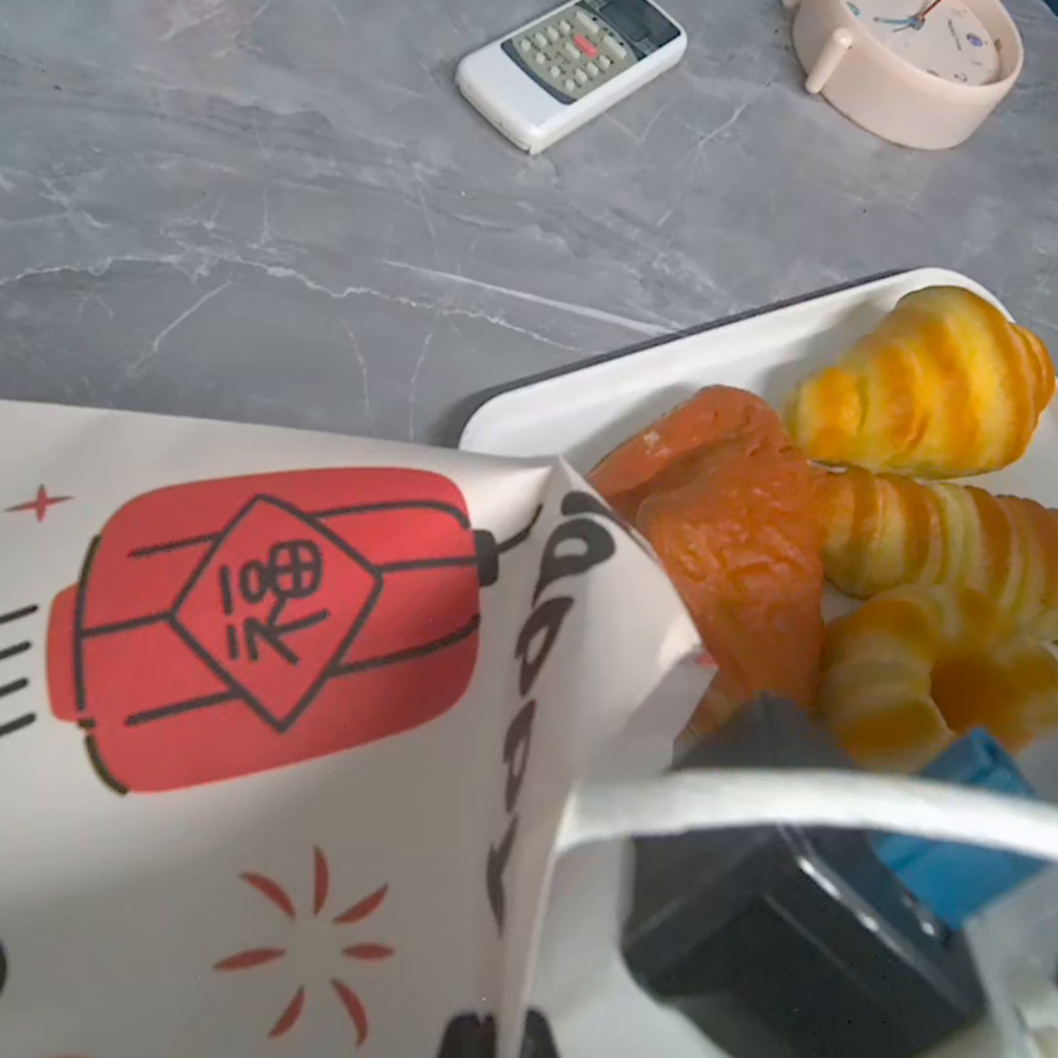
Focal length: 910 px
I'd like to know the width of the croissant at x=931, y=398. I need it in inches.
3.5 inches
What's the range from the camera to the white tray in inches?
14.4 inches
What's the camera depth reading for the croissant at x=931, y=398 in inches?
14.5 inches
